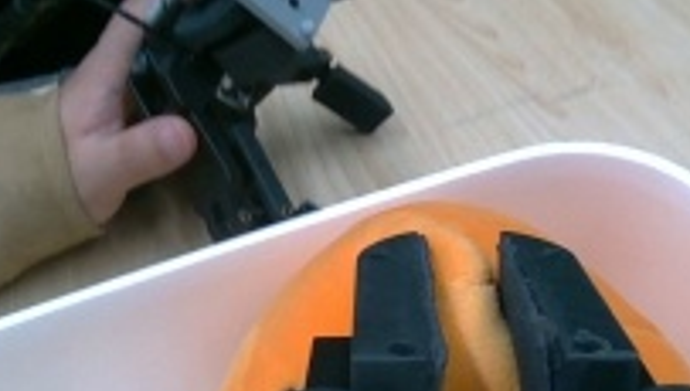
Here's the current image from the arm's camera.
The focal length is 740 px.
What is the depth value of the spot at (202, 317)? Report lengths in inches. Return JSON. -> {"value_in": 6.9}
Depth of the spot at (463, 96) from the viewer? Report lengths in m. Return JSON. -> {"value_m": 0.421}
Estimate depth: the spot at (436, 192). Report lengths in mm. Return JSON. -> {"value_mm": 172}
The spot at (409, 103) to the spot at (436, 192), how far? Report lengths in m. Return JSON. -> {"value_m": 0.258}
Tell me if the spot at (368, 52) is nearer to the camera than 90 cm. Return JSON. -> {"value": true}
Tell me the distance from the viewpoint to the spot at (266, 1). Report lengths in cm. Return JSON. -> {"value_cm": 28.1}
